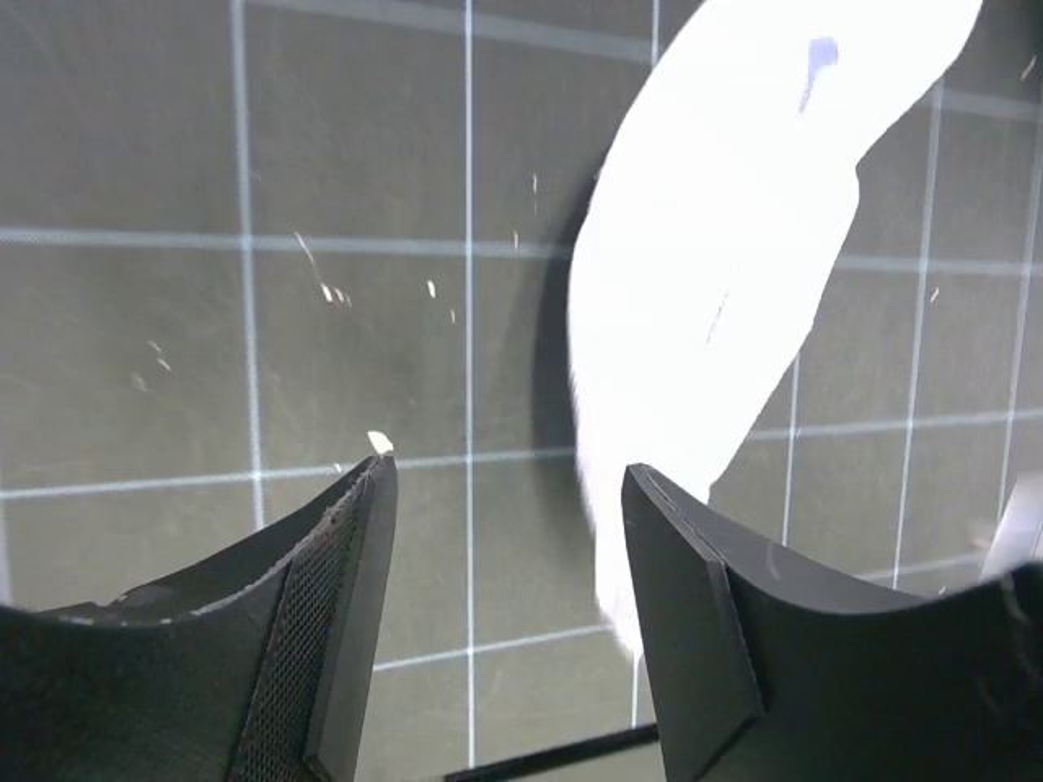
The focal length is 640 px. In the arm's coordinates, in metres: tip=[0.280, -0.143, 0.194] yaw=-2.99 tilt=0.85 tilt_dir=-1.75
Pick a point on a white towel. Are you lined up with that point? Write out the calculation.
White towel: at (734, 277)
Where the gripper would land if lowered straight down: (387, 400)
Error right in the picture ≈ 0.200 m
Error up in the picture ≈ 0.066 m
Picture right, in the arm's axes = (cos(yaw), sin(yaw)) = (cos(-2.99), sin(-2.99)) = (-0.989, -0.151)
Picture up, in the arm's axes = (-sin(yaw), cos(yaw)) = (0.151, -0.989)
Move = error right × picture right + error up × picture up = 0.200 × (-0.989, -0.151) + 0.066 × (0.151, -0.989) = (-0.188, -0.095) m
New position = tip + move = (0.280, -0.143) + (-0.188, -0.095) = (0.092, -0.238) m
Distance to move = √((-0.188)² + (-0.095)²) = 0.211 m
Lined up (within 0.02 m)? 0.211 ≥ 0.02, so no
